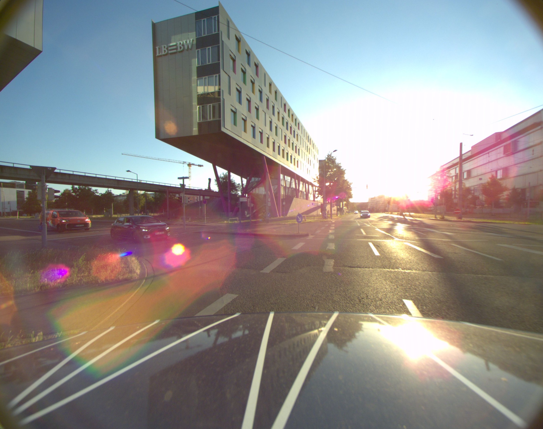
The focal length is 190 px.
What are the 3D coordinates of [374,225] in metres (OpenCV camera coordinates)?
(9.49, 0.78, 17.85)

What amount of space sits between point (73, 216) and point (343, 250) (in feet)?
76.0

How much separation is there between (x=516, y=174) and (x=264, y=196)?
2911 inches

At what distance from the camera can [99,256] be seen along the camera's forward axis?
24.3 ft

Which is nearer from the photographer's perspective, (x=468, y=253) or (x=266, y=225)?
(x=468, y=253)

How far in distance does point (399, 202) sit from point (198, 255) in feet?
199

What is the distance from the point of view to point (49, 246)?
10.4 m

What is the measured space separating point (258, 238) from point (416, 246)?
795 centimetres

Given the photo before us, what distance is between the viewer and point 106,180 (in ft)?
102

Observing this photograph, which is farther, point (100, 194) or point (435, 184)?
point (100, 194)

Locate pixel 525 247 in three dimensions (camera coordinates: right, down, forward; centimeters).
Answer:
(944, 115, 711)

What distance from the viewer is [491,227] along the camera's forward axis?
46.4 ft

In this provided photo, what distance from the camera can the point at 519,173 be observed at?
178 feet

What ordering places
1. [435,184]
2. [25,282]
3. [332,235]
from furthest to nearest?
[435,184] → [332,235] → [25,282]

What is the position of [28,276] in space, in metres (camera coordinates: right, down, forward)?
(-6.54, 1.61, 5.11)

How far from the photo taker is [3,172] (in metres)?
22.2

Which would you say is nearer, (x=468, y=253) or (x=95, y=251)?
(x=468, y=253)

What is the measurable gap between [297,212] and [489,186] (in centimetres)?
3678

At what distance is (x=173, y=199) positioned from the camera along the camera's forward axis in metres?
55.8

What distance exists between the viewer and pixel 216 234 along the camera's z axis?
1339 cm

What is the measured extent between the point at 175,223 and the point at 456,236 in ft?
94.0

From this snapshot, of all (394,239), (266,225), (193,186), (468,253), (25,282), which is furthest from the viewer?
(193,186)

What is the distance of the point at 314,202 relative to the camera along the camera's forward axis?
72.4 m
